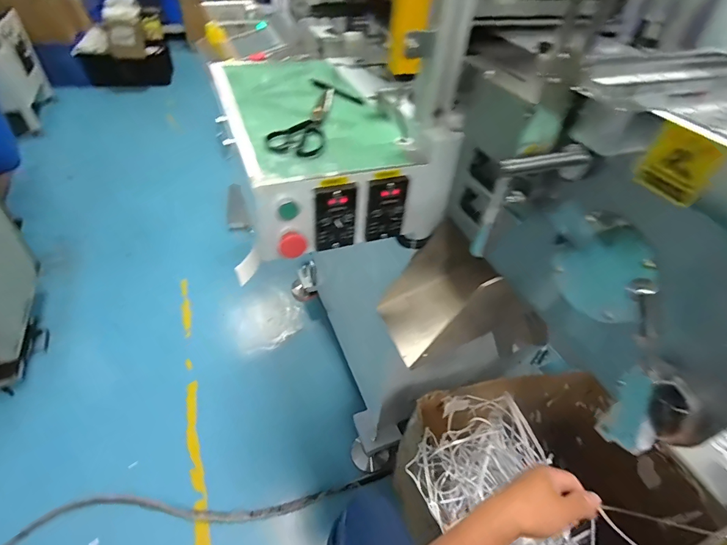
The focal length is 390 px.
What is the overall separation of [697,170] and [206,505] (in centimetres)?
129.6

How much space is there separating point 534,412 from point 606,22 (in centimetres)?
87.6

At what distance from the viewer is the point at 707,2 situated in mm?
642

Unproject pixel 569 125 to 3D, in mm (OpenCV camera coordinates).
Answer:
(201, -144, 382)

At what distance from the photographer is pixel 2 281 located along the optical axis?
1.234m

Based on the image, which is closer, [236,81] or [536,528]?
[536,528]

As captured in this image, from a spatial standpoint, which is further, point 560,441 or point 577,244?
point 560,441

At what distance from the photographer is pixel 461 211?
0.611m

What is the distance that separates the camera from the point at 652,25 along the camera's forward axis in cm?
70.5

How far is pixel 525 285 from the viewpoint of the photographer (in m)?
0.489

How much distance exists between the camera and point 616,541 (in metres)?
0.888

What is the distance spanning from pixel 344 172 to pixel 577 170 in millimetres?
281

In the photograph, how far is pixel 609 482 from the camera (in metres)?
0.935

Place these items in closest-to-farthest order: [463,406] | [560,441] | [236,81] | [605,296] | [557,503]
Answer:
[605,296], [557,503], [236,81], [463,406], [560,441]

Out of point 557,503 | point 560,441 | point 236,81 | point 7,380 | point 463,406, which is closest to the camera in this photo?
point 557,503

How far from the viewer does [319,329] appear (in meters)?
1.607

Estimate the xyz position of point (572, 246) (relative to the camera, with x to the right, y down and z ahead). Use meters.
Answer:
(0.224, -0.028, 0.418)

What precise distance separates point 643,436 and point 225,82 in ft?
2.673

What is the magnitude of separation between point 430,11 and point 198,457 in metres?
1.300

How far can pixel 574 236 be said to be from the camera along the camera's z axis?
414mm

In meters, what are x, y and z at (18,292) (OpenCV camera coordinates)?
(-1.161, 0.067, 1.316)

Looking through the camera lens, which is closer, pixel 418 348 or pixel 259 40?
pixel 418 348

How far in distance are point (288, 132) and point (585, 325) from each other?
0.476 meters
